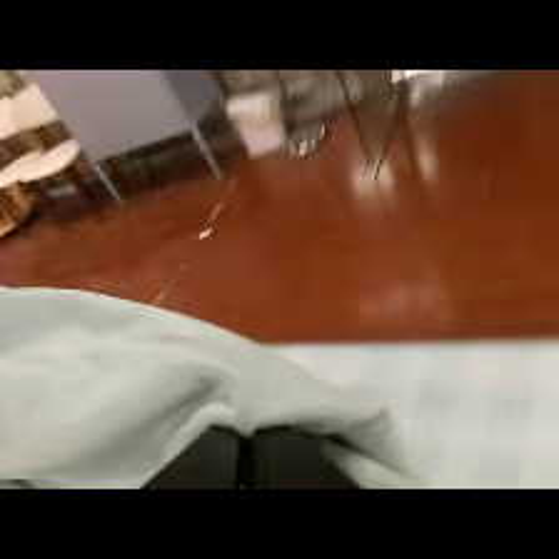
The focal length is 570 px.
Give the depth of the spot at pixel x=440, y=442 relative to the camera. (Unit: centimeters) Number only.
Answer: 57.1
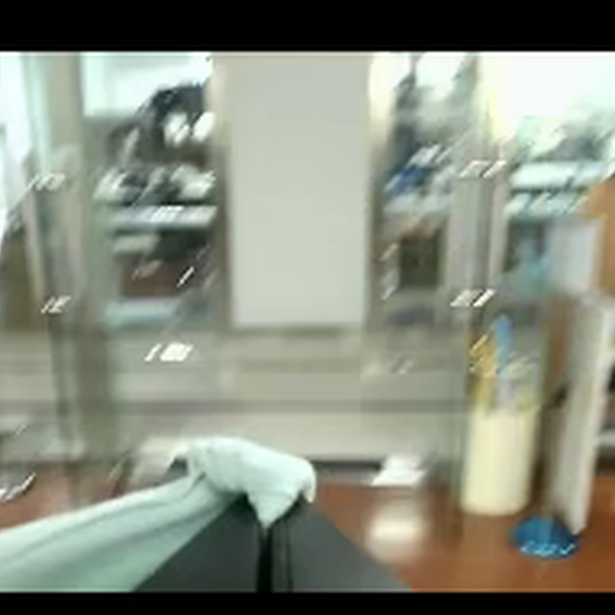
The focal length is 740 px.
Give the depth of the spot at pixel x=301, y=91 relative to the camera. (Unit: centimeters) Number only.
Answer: 198.9
